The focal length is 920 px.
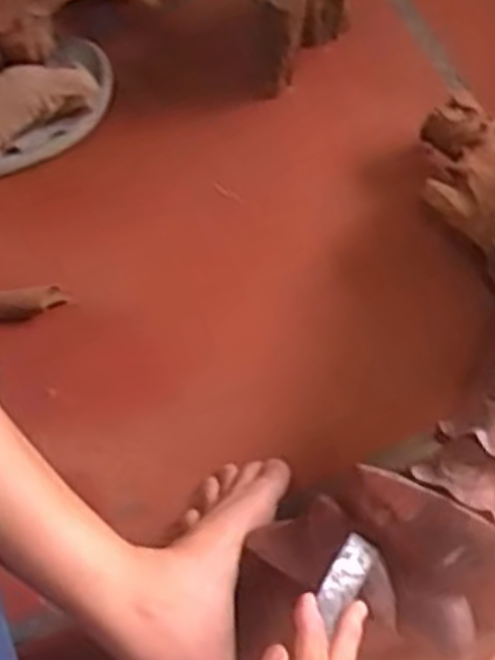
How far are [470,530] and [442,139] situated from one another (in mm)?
382

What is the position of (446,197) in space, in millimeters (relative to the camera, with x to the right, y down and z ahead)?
(161, -104, 742)

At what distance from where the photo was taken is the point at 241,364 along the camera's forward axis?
2.590ft

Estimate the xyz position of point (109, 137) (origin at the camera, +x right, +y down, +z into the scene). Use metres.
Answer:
(-0.126, -0.176, 0.893)

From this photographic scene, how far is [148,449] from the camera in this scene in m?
0.752

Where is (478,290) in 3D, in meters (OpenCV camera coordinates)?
(0.196, -0.033, 0.770)

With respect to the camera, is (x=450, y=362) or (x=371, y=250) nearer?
(x=450, y=362)

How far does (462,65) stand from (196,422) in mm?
475

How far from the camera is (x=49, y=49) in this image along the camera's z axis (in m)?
0.834

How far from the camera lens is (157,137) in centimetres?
89.4

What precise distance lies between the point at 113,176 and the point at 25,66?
0.382 ft

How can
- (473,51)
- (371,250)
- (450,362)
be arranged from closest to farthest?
(450,362) < (371,250) < (473,51)

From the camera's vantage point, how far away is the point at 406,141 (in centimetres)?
84.9

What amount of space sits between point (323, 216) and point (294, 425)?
0.659ft

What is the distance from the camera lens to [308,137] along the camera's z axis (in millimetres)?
871

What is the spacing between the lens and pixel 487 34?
95.9cm

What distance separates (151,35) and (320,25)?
16.1 cm

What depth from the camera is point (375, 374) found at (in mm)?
762

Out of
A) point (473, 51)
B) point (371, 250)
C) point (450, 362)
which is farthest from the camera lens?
point (473, 51)

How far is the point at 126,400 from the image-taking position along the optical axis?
775 millimetres

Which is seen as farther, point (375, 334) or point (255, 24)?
point (255, 24)

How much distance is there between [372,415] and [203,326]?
0.169m
